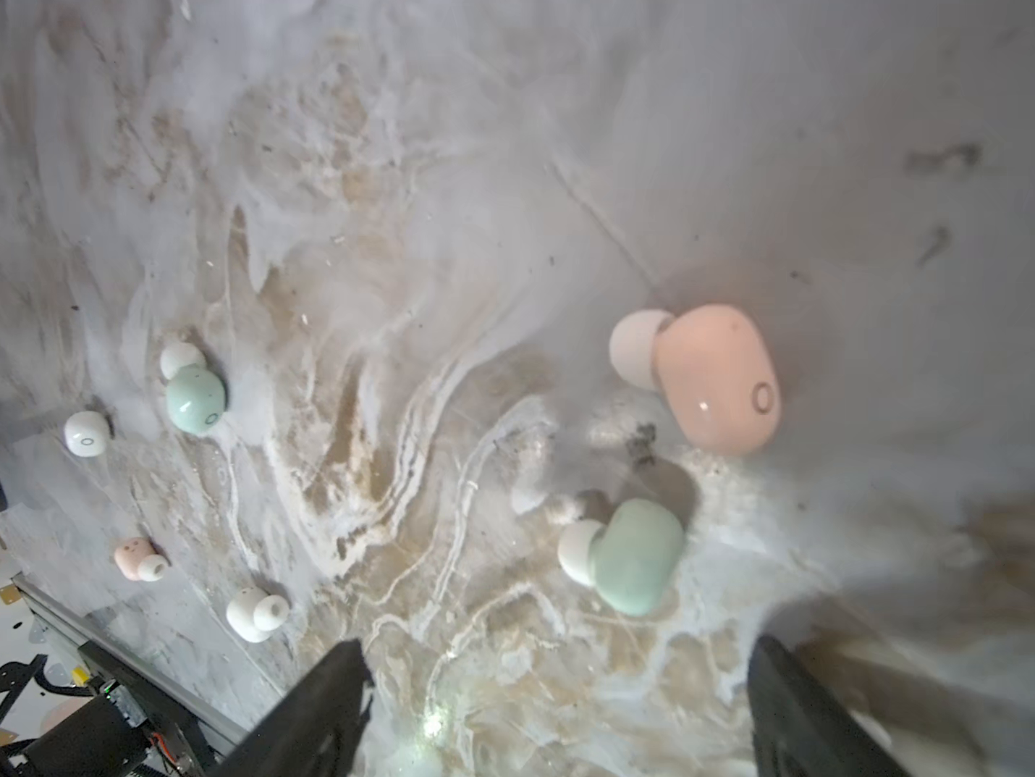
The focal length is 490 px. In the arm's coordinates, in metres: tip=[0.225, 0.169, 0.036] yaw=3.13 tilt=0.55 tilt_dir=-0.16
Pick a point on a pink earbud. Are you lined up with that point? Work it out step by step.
Pink earbud: at (699, 357)
Where the gripper would land: (600, 589)
Gap right in the picture: about 0.019 m
Gap up in the picture: about 0.059 m
Picture right, in the arm's axes = (cos(yaw), sin(yaw)) = (cos(3.13), sin(3.13)) = (-1.000, 0.012)
Picture up, in the arm's axes = (-sin(yaw), cos(yaw)) = (-0.012, -1.000)
Move = gap right * picture right + gap up * picture up = 0.019 * (-1.000, 0.012) + 0.059 * (-0.012, -1.000) = (-0.020, -0.059) m
Goal = tip + move = (0.225, 0.169) + (-0.020, -0.059) = (0.205, 0.110) m
Distance to move = sqrt((-0.020)^2 + (-0.059)^2) = 0.062 m
Lined up (within 0.02 m)? 0.062 >= 0.02, so no
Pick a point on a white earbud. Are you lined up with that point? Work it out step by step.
White earbud: at (86, 426)
Where the gripper would land: (600, 589)
Gap right in the picture: about -0.249 m
Gap up in the picture: about -0.017 m (measured in the arm's xy plane; from this camera angle, the point appears above the landing spot)
Picture right, in the arm's axes = (cos(yaw), sin(yaw)) = (cos(3.13), sin(3.13)) = (-1.000, 0.012)
Picture up, in the arm's axes = (-sin(yaw), cos(yaw)) = (-0.012, -1.000)
Move = gap right * picture right + gap up * picture up = -0.249 * (-1.000, 0.012) + (-0.017) * (-0.012, -1.000) = (0.249, 0.014) m
Goal = tip + move = (0.225, 0.169) + (0.249, 0.014) = (0.474, 0.183) m
Distance to move = sqrt(0.249^2 + 0.014^2) = 0.249 m
Lined up (within 0.02 m)? 0.249 >= 0.02, so no
